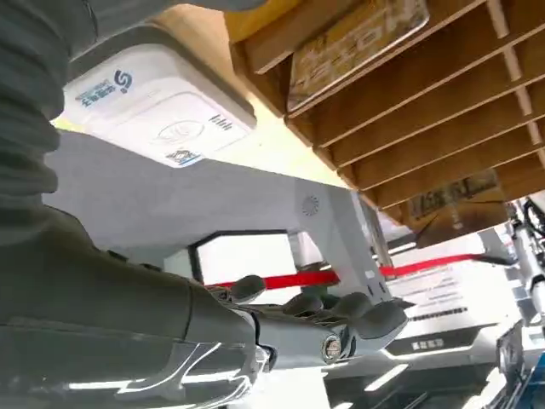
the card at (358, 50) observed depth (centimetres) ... 12.2
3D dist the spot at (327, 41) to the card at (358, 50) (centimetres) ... 2.4
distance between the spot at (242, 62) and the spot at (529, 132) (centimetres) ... 16.1
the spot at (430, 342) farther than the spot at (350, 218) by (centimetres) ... 511.0
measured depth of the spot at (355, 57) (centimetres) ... 12.2
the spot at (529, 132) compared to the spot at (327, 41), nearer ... spot at (327, 41)
